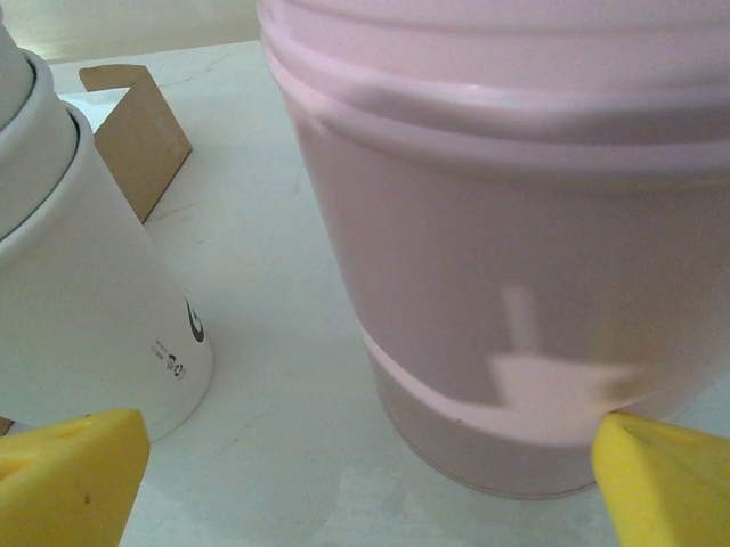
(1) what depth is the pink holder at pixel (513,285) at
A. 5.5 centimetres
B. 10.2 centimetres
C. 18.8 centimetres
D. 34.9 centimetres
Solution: A. 5.5 centimetres
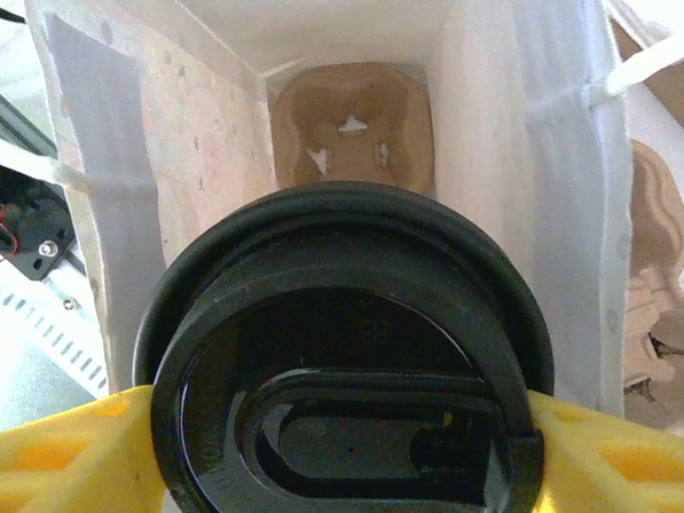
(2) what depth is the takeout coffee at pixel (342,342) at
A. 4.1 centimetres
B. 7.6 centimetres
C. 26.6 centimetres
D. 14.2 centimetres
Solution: B. 7.6 centimetres
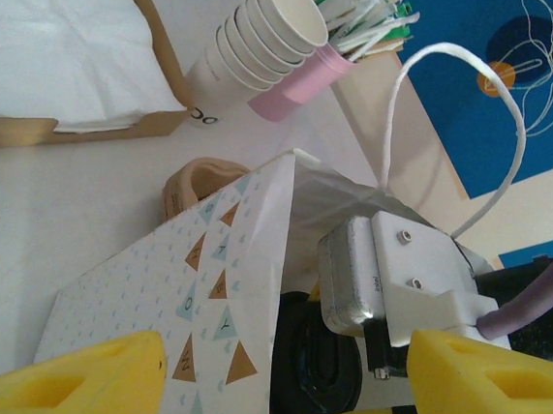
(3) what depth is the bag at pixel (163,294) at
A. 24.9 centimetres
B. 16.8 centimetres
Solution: B. 16.8 centimetres
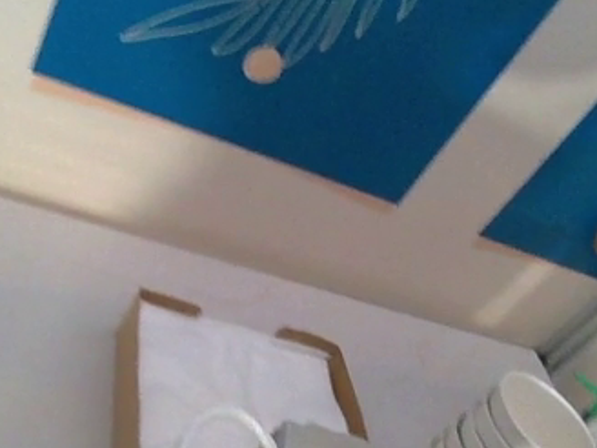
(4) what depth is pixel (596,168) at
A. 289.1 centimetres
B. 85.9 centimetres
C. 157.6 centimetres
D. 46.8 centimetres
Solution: B. 85.9 centimetres
